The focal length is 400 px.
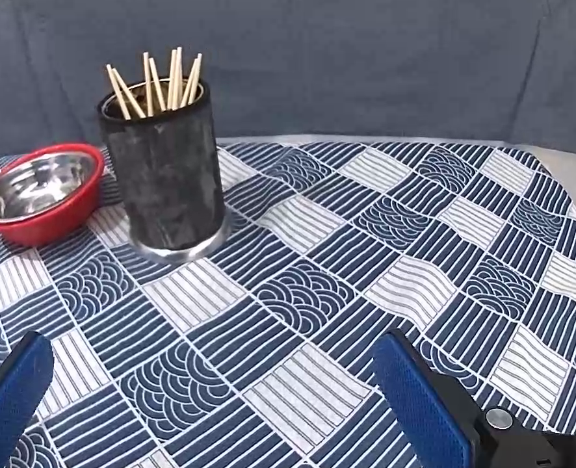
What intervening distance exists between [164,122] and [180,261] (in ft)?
0.506

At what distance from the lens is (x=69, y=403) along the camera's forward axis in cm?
27.5

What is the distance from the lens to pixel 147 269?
395mm

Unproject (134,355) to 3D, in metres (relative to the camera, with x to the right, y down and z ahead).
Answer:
(-0.130, 0.107, 0.318)

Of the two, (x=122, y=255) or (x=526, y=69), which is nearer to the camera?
(x=122, y=255)

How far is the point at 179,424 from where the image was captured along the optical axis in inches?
10.74

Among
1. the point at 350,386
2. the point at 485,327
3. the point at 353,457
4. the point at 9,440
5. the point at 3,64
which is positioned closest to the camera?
the point at 9,440

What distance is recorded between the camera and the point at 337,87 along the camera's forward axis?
1.731ft

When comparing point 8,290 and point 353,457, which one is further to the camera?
point 8,290

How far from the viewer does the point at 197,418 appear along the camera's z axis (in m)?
0.278

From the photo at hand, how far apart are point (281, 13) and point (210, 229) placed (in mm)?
291

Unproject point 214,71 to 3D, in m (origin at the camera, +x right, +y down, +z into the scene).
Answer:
(-0.095, -0.224, 0.509)

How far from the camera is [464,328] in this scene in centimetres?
33.9

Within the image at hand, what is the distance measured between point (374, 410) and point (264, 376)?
9.3 cm

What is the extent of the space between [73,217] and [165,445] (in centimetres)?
28.0

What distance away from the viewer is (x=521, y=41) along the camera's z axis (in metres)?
0.459

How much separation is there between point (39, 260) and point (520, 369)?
1.700 ft

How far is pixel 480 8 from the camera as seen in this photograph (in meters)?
0.434

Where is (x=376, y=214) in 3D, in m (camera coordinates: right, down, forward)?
(0.104, -0.022, 0.463)

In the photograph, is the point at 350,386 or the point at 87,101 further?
the point at 87,101

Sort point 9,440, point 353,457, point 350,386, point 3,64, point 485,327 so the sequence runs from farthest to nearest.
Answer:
point 3,64, point 485,327, point 350,386, point 353,457, point 9,440

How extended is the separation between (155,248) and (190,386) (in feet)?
0.533

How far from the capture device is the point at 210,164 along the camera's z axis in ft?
1.213
